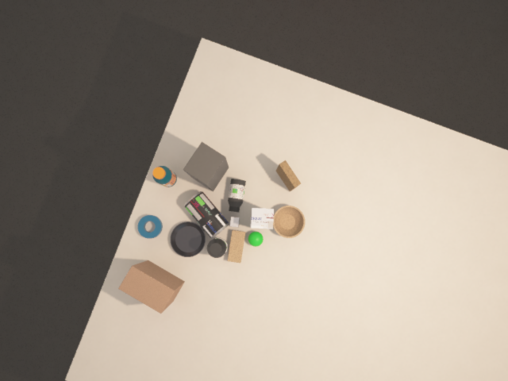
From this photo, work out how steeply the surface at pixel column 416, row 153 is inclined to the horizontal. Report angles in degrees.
0 degrees.
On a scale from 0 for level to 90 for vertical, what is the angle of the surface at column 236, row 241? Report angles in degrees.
0 degrees.
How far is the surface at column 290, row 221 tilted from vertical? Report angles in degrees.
89 degrees.
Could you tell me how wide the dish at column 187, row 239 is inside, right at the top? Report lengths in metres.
0.096 m.
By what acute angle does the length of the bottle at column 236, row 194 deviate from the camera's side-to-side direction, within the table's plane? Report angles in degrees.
82 degrees.
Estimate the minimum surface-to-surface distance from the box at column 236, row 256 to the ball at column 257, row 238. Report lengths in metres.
0.010 m.
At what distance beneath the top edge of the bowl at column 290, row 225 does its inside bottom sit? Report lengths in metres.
0.038 m.
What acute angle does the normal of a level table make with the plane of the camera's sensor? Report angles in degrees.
85 degrees.
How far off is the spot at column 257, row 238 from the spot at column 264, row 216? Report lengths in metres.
0.135 m.
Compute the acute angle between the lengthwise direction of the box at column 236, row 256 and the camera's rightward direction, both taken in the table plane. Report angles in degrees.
81 degrees.
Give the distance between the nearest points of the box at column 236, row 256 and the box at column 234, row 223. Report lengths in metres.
0.009 m.
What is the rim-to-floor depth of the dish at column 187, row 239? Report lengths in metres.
0.011 m.
